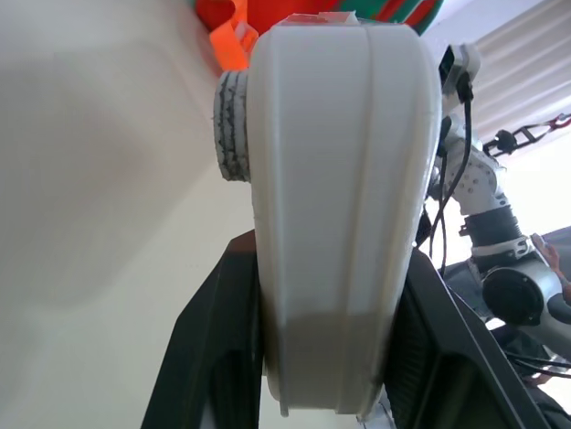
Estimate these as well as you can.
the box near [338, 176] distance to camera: 6cm
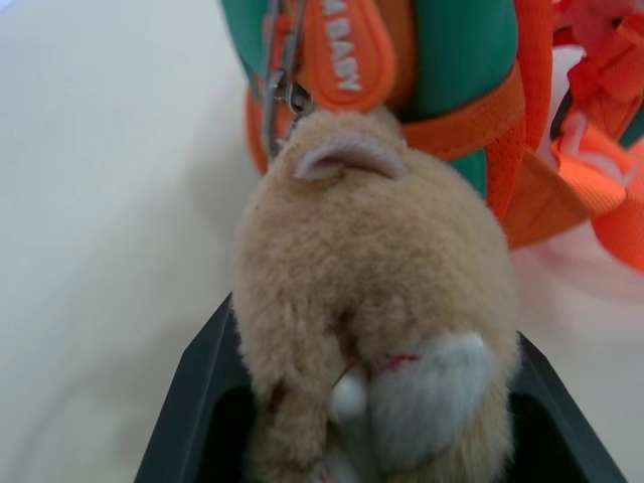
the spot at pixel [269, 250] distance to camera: 6cm
